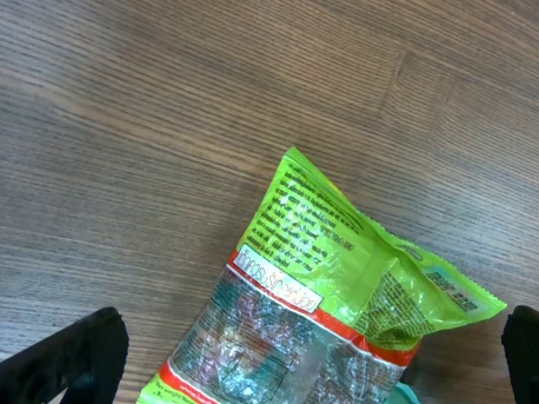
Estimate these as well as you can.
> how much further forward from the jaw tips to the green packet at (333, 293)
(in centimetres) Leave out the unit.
7.8
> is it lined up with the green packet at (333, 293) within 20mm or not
no
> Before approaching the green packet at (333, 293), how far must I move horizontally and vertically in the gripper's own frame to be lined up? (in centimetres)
right: 0.9, then down: 5.7
